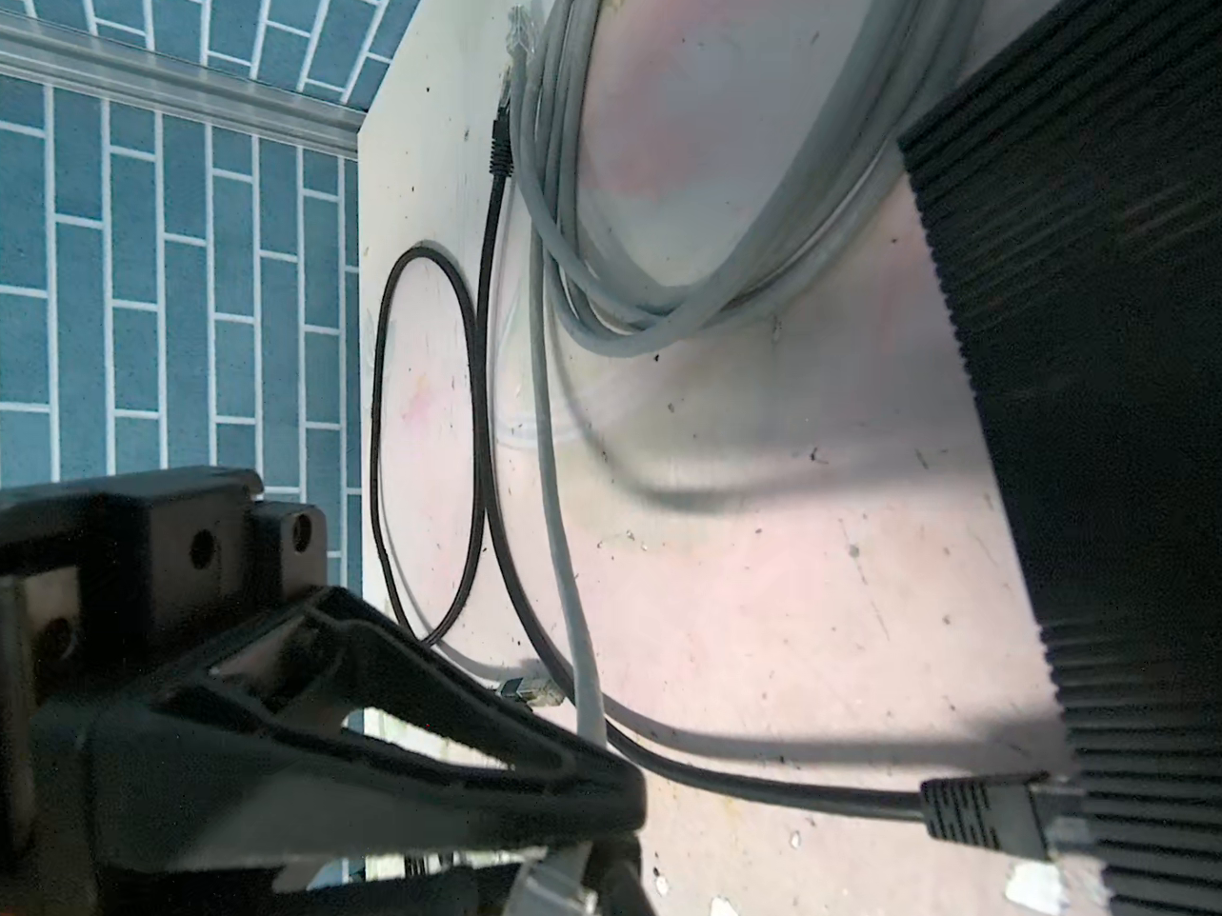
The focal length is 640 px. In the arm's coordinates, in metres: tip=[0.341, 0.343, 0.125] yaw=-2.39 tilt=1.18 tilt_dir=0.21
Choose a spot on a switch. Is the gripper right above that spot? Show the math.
Switch: pixel (1204, 484)
Going straight down, the gripper lands at: (914, 793)
Error right in the image ≈ 0.048 m
Error up in the image ≈ 0.056 m
Image right, in the arm's axes = (cos(yaw), sin(yaw)) = (cos(-2.39), sin(-2.39)) = (-0.731, -0.683)
Image up, in the arm's axes = (-sin(yaw), cos(yaw)) = (0.683, -0.731)
Move = error right * image right + error up * image up = 0.048 * (-0.731, -0.683) + 0.056 * (0.683, -0.731) = (0.003, -0.074) m
New position = tip + move = (0.341, 0.343) + (0.003, -0.074) = (0.344, 0.269) m
Distance to move = sqrt(0.003^2 + (-0.074)^2) = 0.074 m
Lined up (within 0.02 m)? 0.074 >= 0.02, so no
